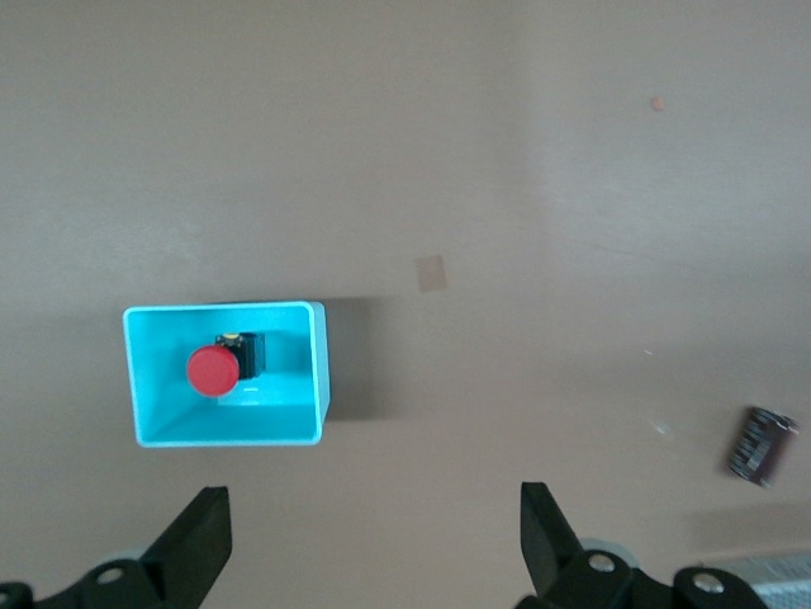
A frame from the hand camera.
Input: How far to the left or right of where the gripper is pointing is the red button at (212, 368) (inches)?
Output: 5 left
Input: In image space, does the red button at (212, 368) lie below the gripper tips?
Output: no
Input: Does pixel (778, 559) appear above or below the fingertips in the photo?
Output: below
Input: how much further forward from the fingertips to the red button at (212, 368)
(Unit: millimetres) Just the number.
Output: 191
